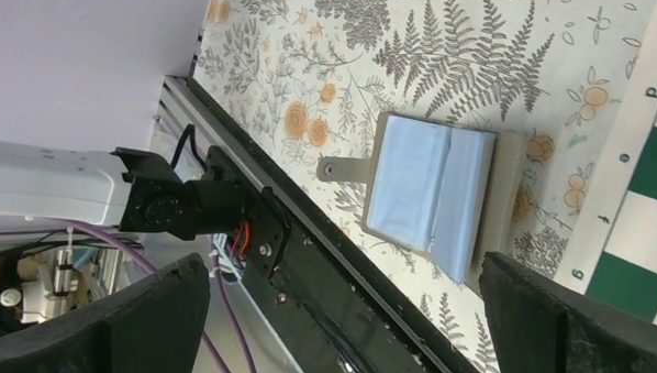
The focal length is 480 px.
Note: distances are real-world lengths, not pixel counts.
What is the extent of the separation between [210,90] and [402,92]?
13.53 inches

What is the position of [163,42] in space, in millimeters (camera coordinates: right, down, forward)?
(-251, -219, 739)

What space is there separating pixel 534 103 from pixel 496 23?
6.5cm

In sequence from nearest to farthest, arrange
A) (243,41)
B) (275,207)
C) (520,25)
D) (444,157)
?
(520,25), (444,157), (275,207), (243,41)

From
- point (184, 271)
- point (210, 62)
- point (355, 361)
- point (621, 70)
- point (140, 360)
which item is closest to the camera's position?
point (140, 360)

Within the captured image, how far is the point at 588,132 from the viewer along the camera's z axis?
0.276 m

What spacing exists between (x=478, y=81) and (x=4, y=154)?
0.381 meters

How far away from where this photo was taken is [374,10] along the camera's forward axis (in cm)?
41.5

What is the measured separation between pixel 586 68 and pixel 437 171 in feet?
0.381

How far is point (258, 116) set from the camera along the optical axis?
1.826ft

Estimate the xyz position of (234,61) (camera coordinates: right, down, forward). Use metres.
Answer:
(-0.116, -0.155, 0.600)

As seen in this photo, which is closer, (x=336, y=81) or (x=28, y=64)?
(x=336, y=81)

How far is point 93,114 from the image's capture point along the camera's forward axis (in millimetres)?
737

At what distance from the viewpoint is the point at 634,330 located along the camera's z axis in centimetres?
8.1

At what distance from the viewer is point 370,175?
0.404 m

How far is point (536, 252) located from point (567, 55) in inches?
4.87

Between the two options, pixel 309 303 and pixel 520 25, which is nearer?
pixel 520 25

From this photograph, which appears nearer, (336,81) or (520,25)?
(520,25)

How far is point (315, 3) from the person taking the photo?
0.477m

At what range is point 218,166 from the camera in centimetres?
61.0

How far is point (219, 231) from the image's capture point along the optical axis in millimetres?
549

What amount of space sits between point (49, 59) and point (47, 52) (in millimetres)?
10

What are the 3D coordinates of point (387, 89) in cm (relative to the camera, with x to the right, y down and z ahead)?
(5.0, -8.1, 40.2)
